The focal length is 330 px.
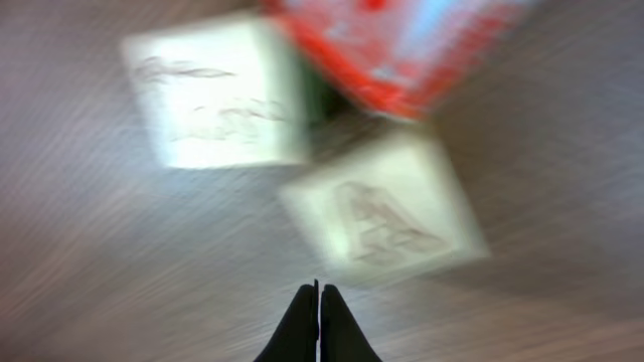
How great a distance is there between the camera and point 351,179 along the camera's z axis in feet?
0.222

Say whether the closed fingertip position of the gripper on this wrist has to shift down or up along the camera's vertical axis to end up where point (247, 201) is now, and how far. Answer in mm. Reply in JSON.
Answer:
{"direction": "up", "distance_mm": 28}

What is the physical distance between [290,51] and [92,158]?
3.64 inches

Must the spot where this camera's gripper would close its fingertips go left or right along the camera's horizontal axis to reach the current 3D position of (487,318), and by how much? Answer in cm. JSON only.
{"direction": "right", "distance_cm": 5.6}

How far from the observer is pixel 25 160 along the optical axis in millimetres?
122

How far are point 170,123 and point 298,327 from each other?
5.1cm

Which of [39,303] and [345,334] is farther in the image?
[39,303]

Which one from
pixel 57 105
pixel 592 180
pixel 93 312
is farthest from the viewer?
pixel 93 312

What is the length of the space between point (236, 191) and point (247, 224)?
13 millimetres

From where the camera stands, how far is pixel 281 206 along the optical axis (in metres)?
0.107

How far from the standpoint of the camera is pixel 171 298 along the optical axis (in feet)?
0.445

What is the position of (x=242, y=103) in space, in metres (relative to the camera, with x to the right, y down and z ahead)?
(-0.015, -0.015, 0.065)

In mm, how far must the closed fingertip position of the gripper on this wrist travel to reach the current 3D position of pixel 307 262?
21

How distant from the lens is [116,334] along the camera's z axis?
0.154m

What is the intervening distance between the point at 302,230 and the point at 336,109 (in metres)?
0.042

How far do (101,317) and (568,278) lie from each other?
18.8 cm

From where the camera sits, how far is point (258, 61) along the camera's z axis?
62mm

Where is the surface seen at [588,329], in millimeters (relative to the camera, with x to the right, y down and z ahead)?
(85, 47, 102)

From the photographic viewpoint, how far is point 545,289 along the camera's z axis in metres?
0.100

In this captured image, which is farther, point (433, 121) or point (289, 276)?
point (289, 276)

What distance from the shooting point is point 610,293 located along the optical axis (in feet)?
0.314

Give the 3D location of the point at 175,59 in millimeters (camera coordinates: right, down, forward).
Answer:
(-28, -24, 64)

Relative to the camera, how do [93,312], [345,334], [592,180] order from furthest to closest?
[93,312], [592,180], [345,334]

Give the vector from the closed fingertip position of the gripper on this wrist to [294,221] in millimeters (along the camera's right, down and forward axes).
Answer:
(-8, -21, 14)

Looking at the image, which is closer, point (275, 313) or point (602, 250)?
point (602, 250)

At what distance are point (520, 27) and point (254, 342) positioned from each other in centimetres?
14.1

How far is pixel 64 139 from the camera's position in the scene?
0.115 metres
